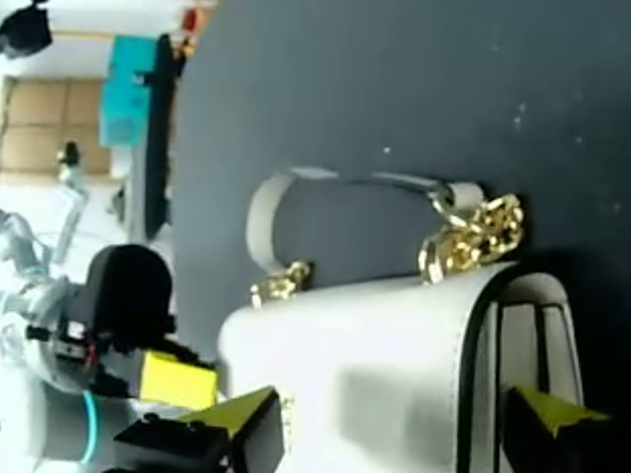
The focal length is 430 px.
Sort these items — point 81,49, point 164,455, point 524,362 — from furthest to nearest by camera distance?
point 81,49 → point 524,362 → point 164,455

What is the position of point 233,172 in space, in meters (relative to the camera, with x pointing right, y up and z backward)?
(-0.076, 0.057, -0.385)

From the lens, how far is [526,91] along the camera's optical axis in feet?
0.386

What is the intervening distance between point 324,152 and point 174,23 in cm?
364.4

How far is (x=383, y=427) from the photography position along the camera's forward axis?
98 mm

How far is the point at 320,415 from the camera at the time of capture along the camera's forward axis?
131 millimetres

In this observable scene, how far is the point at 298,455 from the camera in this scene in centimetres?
14.2

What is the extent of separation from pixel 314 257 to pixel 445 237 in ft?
0.397

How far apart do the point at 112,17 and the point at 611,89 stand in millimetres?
3782

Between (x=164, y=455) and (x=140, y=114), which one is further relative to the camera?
(x=140, y=114)

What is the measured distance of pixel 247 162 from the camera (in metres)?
0.352

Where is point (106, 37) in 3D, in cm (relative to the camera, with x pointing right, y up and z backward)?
(-160.3, 141.8, -265.2)

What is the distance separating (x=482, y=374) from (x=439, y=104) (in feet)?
0.356

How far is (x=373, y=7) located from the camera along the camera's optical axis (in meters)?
0.194

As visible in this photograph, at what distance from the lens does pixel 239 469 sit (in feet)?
0.265

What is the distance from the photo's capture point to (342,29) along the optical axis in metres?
0.220

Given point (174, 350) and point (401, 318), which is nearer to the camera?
point (401, 318)

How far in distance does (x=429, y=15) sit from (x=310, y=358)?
143 mm

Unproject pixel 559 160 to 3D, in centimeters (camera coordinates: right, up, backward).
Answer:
(7.0, 2.2, -10.9)

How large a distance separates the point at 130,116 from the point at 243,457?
4.564 ft

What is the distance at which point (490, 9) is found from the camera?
0.128m

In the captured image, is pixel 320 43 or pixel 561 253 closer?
pixel 561 253

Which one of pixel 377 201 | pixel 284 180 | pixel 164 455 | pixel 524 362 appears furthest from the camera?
pixel 284 180
